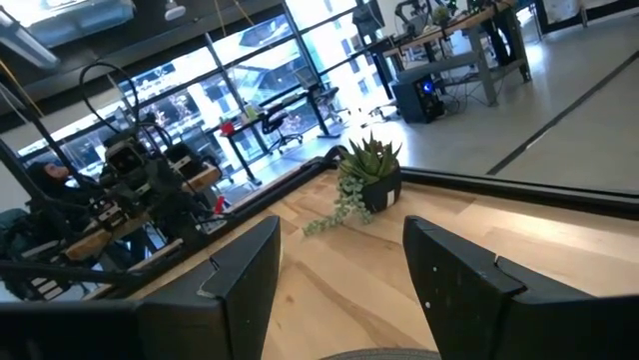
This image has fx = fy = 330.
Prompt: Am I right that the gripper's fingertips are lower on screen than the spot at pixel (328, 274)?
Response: No.

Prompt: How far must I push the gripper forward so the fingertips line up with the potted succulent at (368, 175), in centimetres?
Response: About 35.2 cm.

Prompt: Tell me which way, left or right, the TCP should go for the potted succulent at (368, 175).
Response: Right.

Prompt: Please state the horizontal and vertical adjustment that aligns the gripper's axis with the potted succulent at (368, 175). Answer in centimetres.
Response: Right 6.4 cm and down 10.9 cm.

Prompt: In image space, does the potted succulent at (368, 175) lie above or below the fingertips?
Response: Above.

